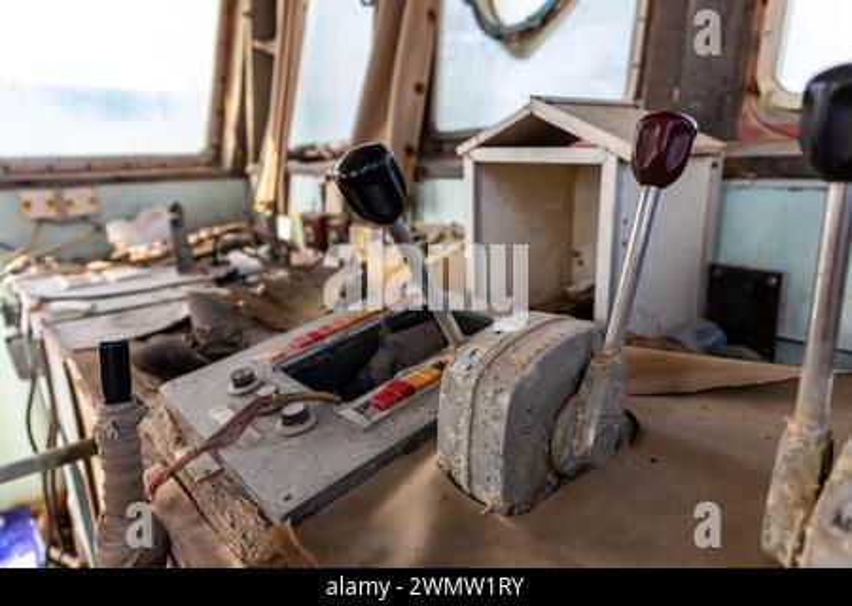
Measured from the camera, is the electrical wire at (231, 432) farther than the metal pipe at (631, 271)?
yes
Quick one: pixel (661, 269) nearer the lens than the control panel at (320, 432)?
no
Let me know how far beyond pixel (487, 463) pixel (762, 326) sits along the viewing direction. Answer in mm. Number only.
359
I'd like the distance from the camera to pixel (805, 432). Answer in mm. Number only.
381
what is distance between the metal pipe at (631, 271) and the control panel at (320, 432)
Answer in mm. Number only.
292
